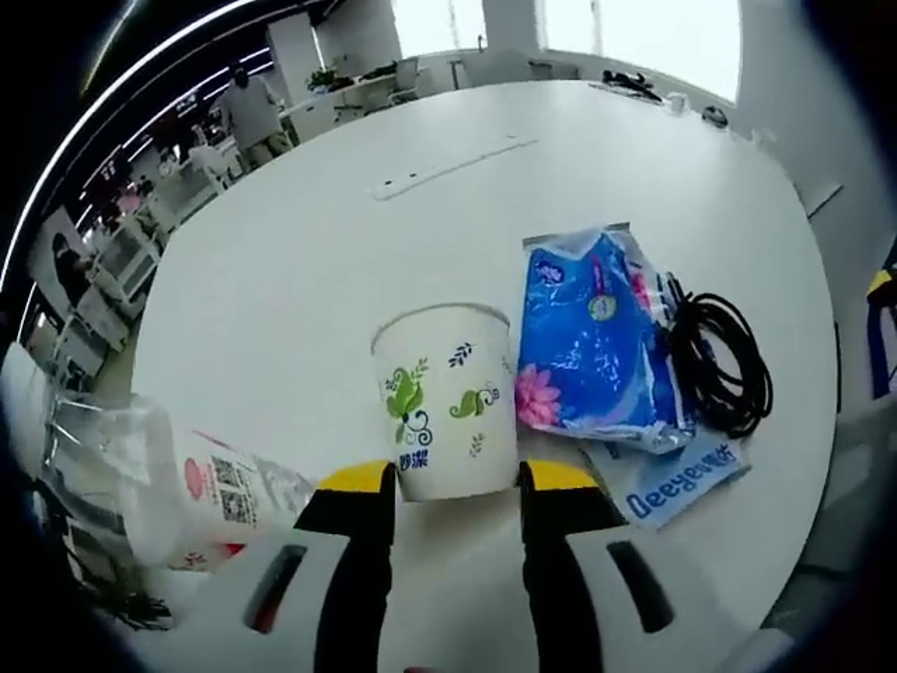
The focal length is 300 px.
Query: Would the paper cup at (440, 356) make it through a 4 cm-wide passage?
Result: No
